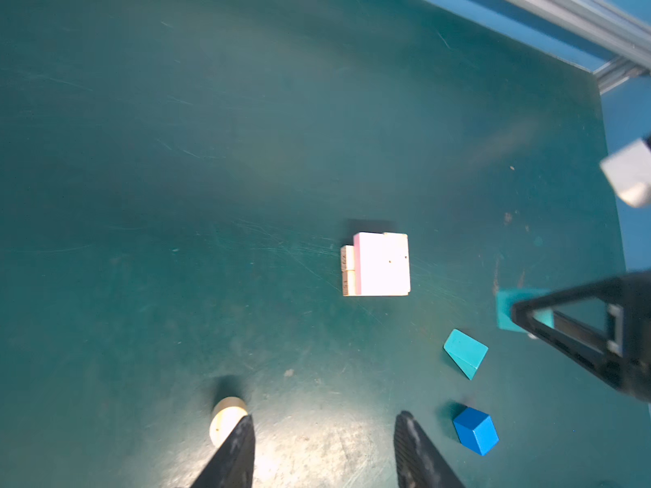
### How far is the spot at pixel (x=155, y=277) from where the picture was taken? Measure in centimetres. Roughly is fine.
About 23cm

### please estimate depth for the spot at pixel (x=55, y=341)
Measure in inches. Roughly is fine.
About 8in

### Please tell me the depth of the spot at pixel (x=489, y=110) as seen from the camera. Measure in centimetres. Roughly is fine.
About 43cm

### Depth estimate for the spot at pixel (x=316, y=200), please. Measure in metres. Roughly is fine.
About 0.30m

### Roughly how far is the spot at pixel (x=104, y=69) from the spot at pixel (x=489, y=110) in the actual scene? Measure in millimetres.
About 477mm

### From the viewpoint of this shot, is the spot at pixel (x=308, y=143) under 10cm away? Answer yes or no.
No

